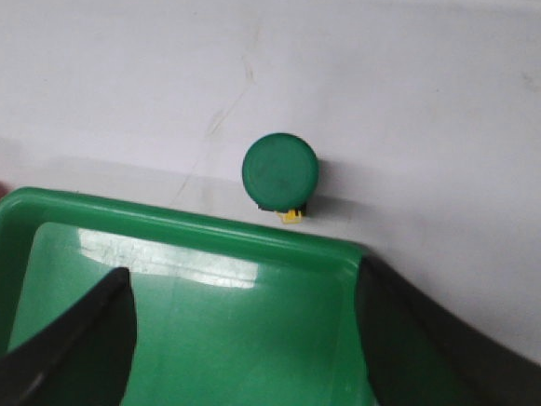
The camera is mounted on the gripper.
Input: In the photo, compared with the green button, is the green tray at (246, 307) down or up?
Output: down
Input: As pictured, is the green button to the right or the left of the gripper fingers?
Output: right
